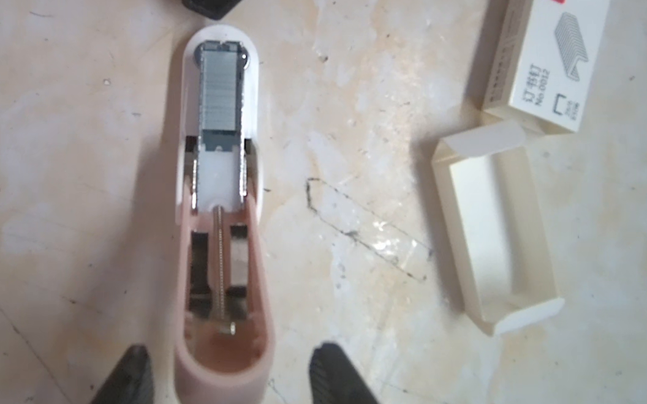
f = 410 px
From the camera's point of view, which is nearer: the surface at (413, 377) or the surface at (19, 164)? Format: JSON

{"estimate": "surface at (19, 164)"}

Is it more than 10 cm from the camera to the surface at (476, 126)? Format: JSON

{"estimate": true}

As seen in the photo, which lies farther from the camera: the surface at (40, 189) or the surface at (523, 340)? Format: JSON

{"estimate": "surface at (523, 340)"}

Quick one: depth of the surface at (137, 200)? [centimeters] Format: JSON

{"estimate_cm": 14.1}

Camera distance of the surface at (637, 253)? [centimeters] Format: JSON

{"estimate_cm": 20.7}

Say how far the surface at (40, 189) is from the surface at (637, 253). [centimeters] Format: JSON

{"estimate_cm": 23.6}

